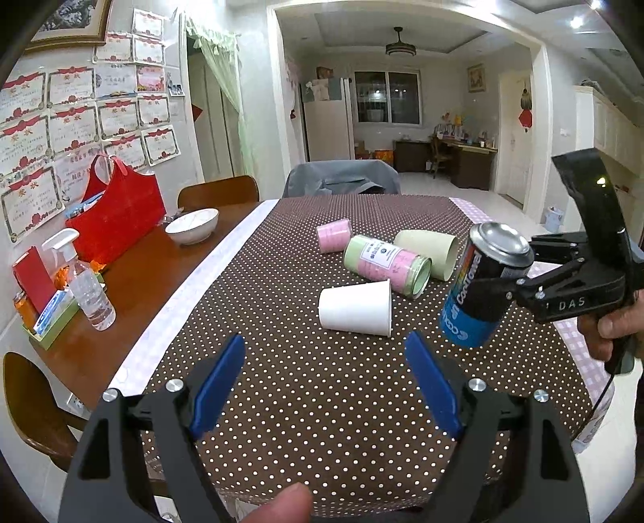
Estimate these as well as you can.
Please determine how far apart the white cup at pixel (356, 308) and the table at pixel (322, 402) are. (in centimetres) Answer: From the white cup at pixel (356, 308) to the table at pixel (322, 402) it is 11.4 centimetres.
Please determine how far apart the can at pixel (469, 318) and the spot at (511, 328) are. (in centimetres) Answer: From the can at pixel (469, 318) to the spot at (511, 328) it is 17.1 centimetres.
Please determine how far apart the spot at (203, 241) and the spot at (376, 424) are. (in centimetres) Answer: From the spot at (203, 241) to the spot at (376, 424) it is 60.0 centimetres.
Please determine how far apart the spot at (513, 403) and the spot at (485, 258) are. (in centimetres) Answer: From the spot at (513, 403) to the spot at (485, 258) it is 12.7 centimetres.
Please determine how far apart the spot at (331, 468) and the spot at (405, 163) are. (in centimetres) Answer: From the spot at (331, 468) to the spot at (405, 163) it is 474.3 centimetres.
